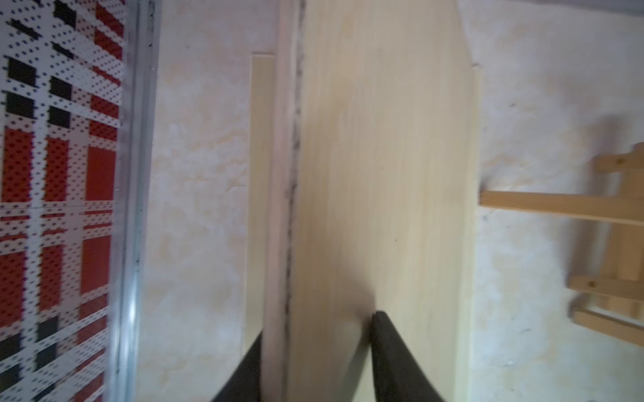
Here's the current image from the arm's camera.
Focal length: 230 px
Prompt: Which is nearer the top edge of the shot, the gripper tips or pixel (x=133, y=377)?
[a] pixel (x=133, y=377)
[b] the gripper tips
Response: b

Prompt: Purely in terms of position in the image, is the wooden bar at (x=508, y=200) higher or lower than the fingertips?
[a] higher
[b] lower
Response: a

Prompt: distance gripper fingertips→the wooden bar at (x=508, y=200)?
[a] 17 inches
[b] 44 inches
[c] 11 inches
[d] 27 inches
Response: c

